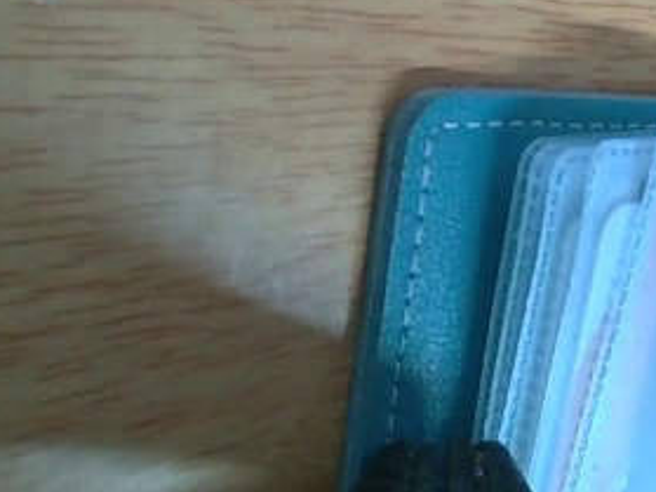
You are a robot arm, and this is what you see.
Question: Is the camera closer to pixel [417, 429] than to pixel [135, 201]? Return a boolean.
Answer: false

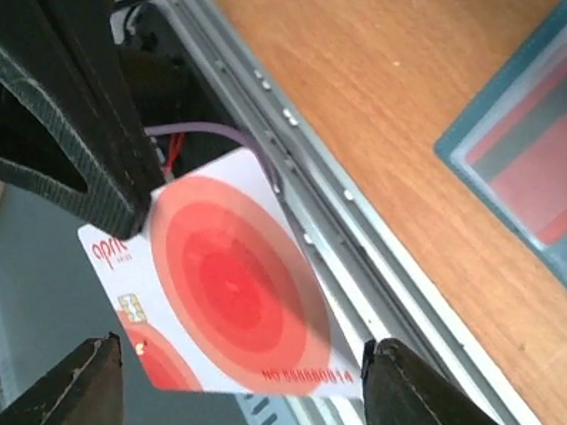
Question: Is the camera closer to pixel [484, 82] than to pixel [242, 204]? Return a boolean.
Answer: false

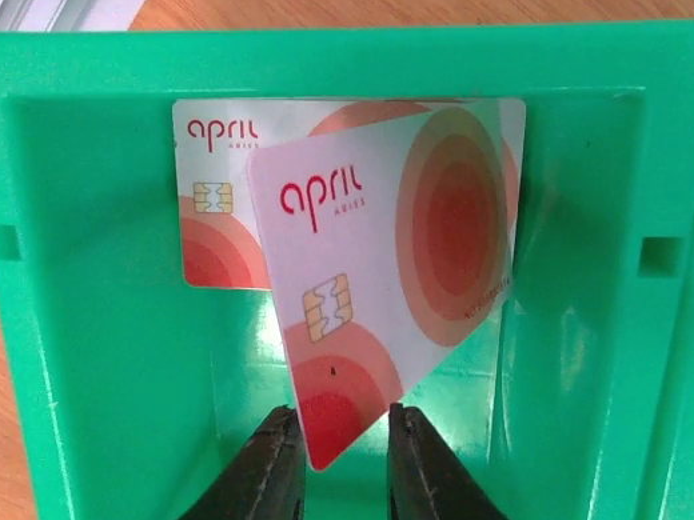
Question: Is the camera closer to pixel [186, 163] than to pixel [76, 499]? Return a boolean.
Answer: false

